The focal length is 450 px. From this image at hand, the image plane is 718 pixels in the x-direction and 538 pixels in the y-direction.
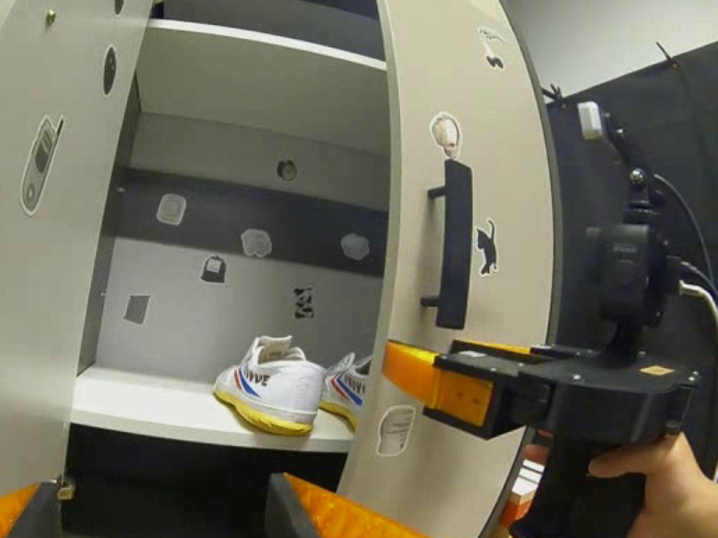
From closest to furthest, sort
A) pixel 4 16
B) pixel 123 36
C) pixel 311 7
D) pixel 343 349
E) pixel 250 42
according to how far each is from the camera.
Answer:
pixel 4 16 → pixel 123 36 → pixel 250 42 → pixel 311 7 → pixel 343 349

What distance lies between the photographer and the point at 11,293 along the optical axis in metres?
0.148

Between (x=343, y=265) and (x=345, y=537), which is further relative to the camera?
(x=343, y=265)

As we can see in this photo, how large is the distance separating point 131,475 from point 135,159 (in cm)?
55.4

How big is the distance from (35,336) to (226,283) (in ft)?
1.522

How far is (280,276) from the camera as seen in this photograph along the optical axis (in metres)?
0.687

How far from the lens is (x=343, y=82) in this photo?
539mm

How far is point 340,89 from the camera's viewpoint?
55.6 centimetres

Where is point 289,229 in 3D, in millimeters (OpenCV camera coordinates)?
(-108, -70, 696)

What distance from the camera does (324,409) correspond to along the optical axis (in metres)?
0.511

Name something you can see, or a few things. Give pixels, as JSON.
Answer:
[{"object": "small box", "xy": [501, 534]}]

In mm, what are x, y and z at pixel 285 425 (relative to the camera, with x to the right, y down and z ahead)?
(-57, 157, 373)

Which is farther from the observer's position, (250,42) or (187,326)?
(187,326)

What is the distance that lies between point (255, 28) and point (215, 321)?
0.544 meters

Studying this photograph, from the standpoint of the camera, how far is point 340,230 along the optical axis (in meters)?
0.733

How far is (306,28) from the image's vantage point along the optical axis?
0.634m

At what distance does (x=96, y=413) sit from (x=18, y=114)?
0.297m

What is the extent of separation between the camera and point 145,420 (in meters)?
0.327
